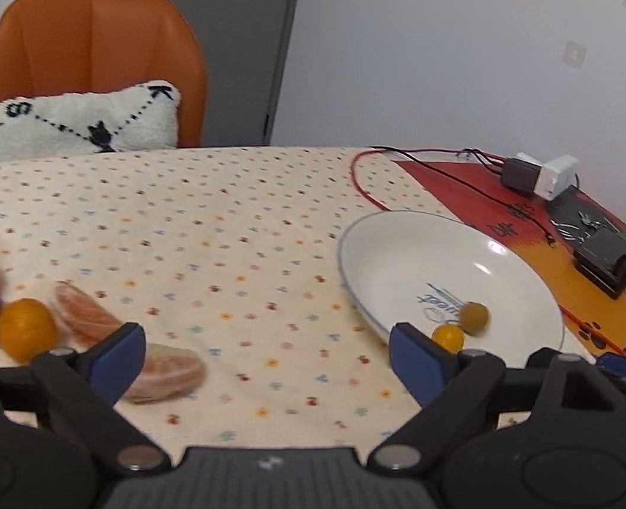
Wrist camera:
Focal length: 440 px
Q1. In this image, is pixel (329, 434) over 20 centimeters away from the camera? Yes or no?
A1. yes

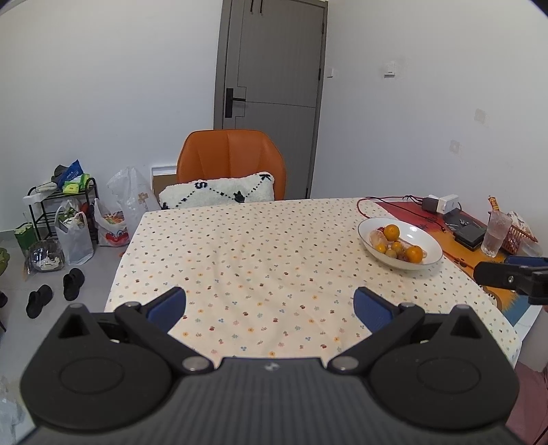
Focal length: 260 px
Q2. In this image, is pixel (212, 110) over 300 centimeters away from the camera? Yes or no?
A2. no

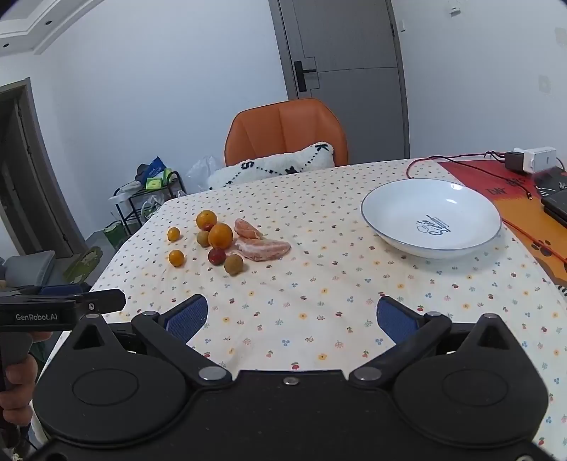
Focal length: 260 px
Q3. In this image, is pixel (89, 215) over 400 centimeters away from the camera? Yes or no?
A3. no

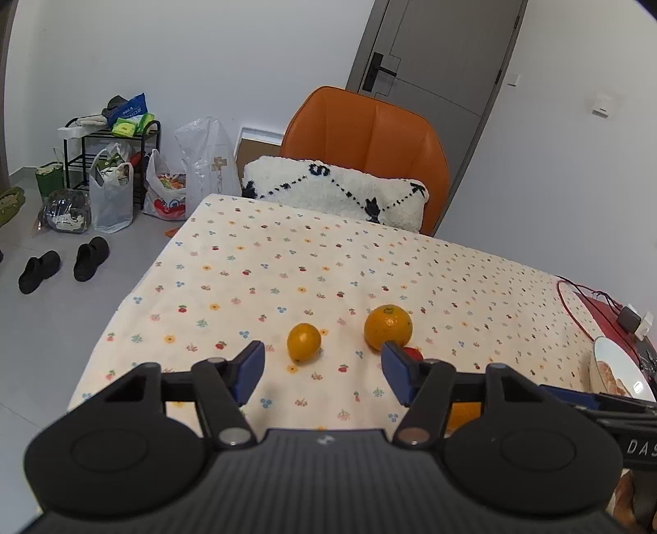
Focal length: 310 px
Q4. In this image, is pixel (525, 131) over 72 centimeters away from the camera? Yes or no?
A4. yes

